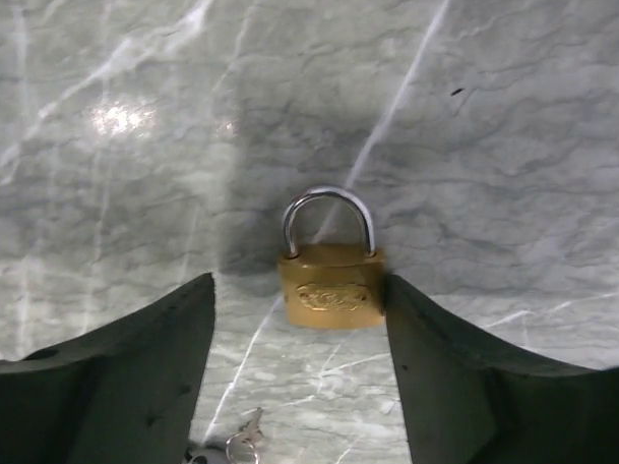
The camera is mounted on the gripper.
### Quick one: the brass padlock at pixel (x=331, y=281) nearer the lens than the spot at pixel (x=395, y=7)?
No

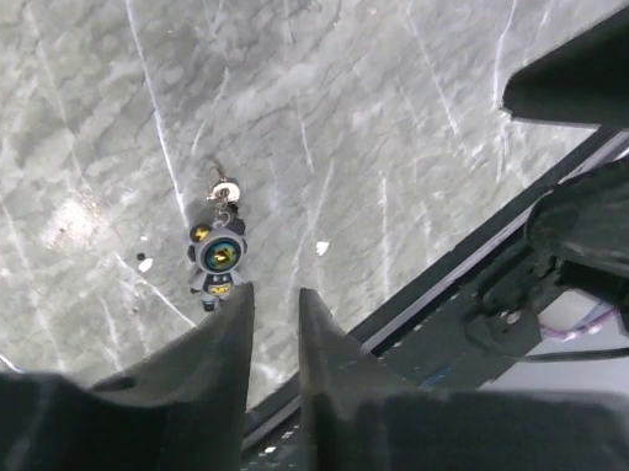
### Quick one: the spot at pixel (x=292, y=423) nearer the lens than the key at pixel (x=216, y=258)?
No

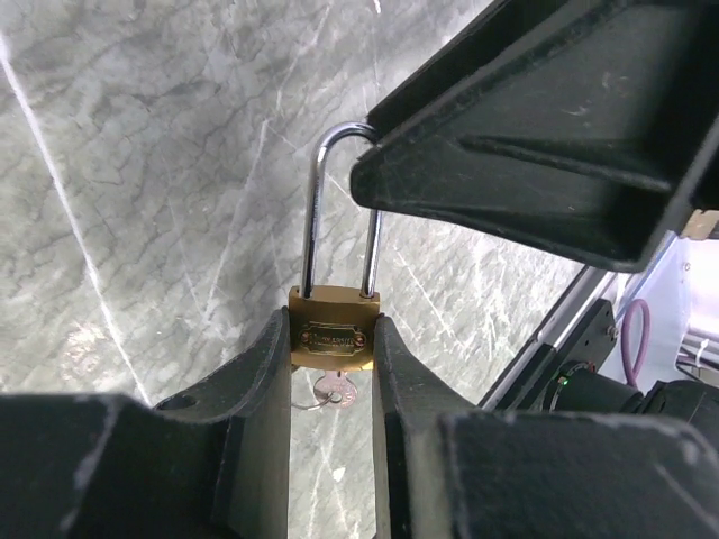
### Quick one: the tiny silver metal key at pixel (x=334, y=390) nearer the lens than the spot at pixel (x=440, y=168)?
No

